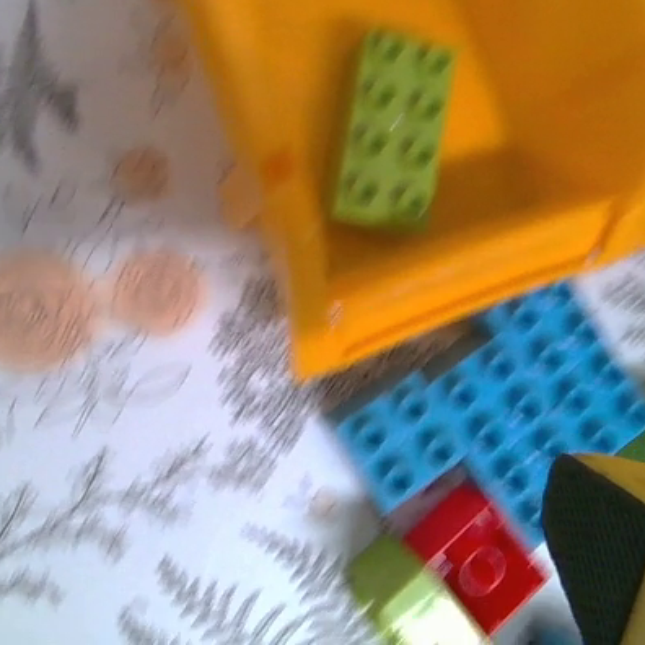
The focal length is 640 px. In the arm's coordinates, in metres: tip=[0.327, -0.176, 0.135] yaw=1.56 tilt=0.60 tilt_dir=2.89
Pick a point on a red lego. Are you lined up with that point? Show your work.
Red lego: at (466, 556)
Going straight down, the gripper lands at: (187, 406)
Offset right in the image ~ 0.086 m
Offset up in the image ~ -0.047 m
Image right, in the arm's axes = (cos(yaw), sin(yaw)) = (cos(1.56), sin(1.56)) = (0.011, 1.000)
Image up, in the arm's axes = (-sin(yaw), cos(yaw)) = (-1.000, 0.011)
Move = offset right * image right + offset up * image up = 0.086 * (0.011, 1.000) + (-0.047) * (-1.000, 0.011) = (0.048, 0.085) m
Target = tip + move = (0.327, -0.176) + (0.048, 0.085) = (0.375, -0.091) m
Distance to move = sqrt(0.048**2 + 0.085**2) = 0.098 m
Lined up (within 0.02 m)? 0.098 >= 0.02, so no
